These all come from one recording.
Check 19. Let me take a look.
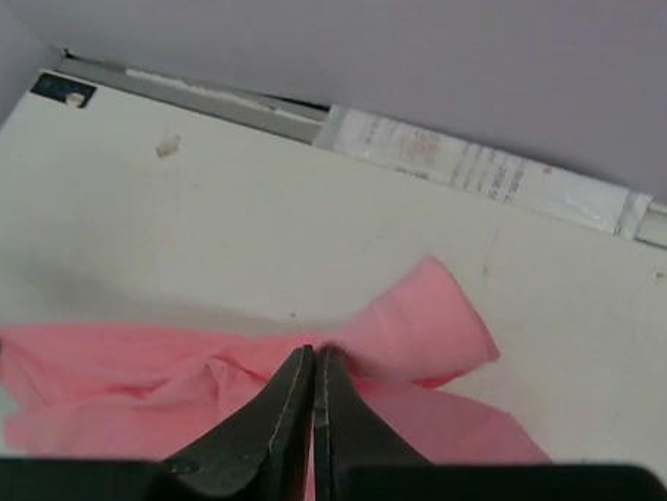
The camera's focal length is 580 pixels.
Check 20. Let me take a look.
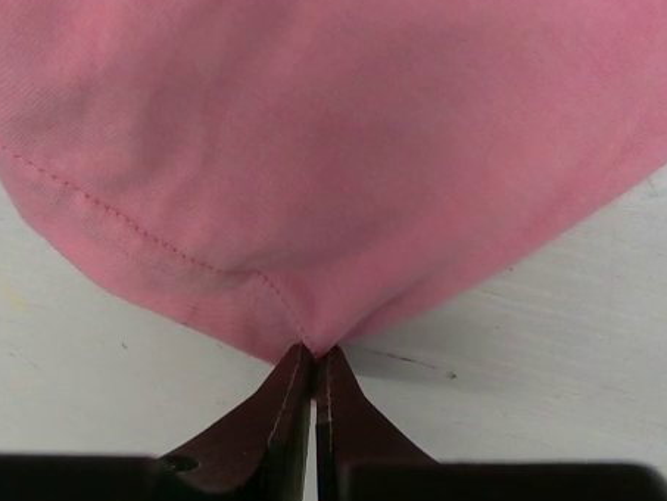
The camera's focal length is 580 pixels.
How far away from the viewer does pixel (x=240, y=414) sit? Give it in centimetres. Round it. roughly 9 centimeters
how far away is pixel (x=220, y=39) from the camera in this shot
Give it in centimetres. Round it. roughly 10 centimeters
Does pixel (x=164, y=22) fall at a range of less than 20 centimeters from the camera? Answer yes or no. yes
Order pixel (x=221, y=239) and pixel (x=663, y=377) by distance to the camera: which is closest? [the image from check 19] pixel (x=663, y=377)
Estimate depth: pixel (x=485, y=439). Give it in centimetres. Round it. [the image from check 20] roughly 15 centimeters
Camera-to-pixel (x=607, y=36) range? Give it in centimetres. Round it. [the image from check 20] roughly 9 centimeters
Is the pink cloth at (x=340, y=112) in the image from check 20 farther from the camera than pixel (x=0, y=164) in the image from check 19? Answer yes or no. no
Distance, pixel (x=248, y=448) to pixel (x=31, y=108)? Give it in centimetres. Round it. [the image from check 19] roughly 81 centimeters
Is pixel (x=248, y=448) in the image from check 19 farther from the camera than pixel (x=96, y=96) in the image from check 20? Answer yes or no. no
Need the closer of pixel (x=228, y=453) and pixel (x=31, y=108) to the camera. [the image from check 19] pixel (x=228, y=453)
